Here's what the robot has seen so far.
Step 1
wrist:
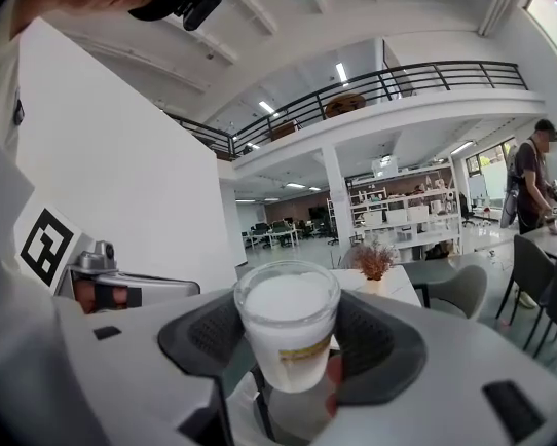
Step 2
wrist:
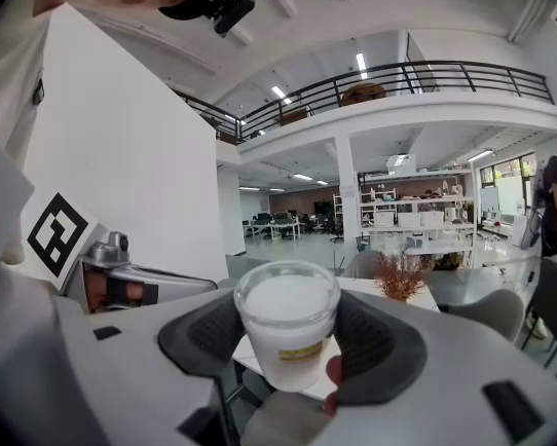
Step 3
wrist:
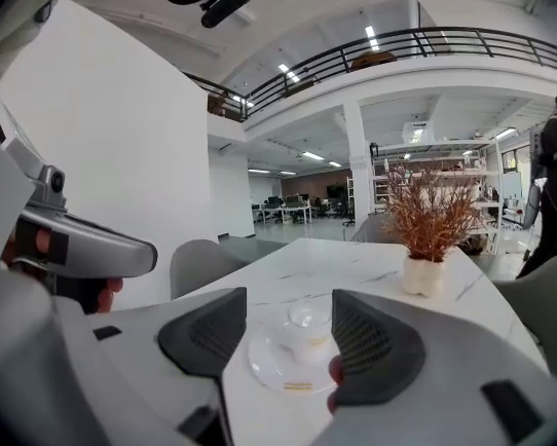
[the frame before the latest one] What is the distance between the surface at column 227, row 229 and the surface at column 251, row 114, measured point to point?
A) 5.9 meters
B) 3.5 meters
B
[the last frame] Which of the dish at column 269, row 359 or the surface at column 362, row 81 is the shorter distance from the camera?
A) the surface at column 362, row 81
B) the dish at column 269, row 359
B
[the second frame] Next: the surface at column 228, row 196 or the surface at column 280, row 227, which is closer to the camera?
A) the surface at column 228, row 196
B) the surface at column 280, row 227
A
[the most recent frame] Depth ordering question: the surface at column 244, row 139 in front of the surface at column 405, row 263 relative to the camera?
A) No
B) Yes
A
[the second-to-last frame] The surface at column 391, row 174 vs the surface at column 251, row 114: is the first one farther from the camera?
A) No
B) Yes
A
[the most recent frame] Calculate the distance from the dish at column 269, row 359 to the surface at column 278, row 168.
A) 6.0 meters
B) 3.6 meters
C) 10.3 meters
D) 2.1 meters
A
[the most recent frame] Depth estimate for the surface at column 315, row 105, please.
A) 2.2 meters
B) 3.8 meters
A
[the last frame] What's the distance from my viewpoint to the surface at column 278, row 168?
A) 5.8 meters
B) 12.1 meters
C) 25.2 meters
A
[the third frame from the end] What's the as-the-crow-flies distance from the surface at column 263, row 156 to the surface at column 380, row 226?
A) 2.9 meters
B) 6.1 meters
A
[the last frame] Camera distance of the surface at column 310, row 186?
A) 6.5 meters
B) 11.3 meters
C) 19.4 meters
A
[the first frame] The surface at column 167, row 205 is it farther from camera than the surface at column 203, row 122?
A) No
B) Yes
A
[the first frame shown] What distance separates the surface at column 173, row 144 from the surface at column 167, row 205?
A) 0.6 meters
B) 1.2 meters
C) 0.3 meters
A
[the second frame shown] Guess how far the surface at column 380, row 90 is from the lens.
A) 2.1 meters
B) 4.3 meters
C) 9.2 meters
A
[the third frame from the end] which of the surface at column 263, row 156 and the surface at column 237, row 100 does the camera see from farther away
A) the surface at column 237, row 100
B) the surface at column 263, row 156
A
